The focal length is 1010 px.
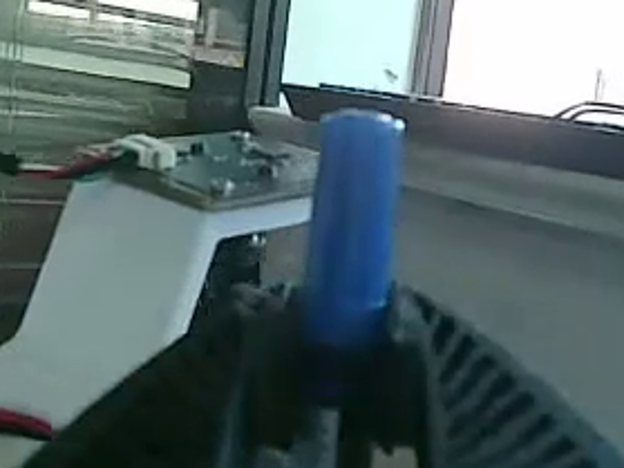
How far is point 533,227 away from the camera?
56.9cm

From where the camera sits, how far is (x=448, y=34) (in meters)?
0.863

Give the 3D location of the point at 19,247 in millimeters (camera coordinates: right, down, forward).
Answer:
(-197, 8, 707)

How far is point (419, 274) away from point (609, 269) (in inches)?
5.69

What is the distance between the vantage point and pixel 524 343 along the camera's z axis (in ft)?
1.909

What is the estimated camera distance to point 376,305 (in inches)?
4.90

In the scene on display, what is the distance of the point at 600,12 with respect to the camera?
0.977 m

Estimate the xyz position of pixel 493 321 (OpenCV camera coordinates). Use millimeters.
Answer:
(107, 52, 598)

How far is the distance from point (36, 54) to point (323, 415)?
2.034ft

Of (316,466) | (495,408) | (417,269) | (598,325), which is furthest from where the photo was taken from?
(417,269)

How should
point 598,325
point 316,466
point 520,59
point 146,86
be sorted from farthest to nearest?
point 520,59 > point 146,86 > point 598,325 > point 316,466

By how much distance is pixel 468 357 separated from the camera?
0.371 feet

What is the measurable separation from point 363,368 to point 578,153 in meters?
0.403

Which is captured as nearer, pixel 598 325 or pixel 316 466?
pixel 316 466

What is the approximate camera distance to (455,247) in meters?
0.619

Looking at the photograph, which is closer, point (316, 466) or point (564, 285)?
point (316, 466)

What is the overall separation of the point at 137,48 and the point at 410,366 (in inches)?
25.70

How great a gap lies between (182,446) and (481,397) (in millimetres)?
31

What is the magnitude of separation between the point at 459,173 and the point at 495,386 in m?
0.471

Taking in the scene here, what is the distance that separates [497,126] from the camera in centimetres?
54.0

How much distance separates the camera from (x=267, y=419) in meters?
0.122

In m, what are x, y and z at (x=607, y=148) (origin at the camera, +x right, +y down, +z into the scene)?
(0.146, -0.041, 0.488)
